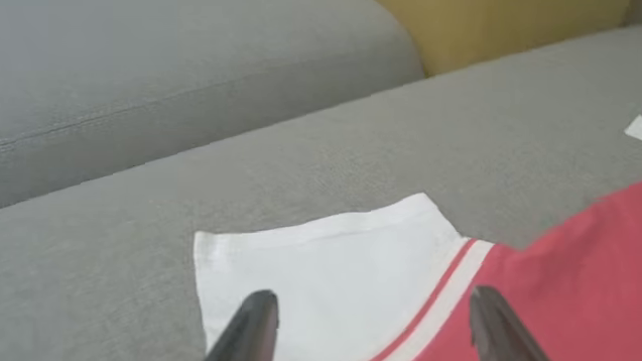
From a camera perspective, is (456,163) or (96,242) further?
(456,163)

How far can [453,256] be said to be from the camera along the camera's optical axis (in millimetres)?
246

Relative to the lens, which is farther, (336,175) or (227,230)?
(336,175)

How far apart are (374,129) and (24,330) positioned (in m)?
0.26

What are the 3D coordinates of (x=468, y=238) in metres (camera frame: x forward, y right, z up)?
(0.256, 0.079, -0.030)

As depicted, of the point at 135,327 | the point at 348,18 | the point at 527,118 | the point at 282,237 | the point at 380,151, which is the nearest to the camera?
the point at 135,327

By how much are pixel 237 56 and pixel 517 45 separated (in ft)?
1.11

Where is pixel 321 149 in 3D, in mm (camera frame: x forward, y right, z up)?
(357, 1, 21)

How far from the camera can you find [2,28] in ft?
1.82

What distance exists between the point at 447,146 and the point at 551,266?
0.13m

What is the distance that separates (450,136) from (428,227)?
11.5 centimetres

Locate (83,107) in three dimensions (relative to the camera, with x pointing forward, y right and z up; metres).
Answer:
(0.471, -0.209, 0.062)

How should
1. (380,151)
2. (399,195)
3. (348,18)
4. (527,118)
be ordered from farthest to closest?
1. (348,18)
2. (527,118)
3. (380,151)
4. (399,195)

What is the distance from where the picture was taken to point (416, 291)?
0.23 metres

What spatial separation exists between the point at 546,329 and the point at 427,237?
77 millimetres

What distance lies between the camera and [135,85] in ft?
1.63

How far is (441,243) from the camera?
10.05 inches

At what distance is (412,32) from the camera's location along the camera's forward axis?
0.69 metres

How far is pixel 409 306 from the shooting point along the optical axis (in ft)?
0.74

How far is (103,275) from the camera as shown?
0.26m

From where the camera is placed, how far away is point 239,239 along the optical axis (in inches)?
10.70

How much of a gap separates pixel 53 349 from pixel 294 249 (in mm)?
120

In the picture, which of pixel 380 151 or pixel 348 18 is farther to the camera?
pixel 348 18
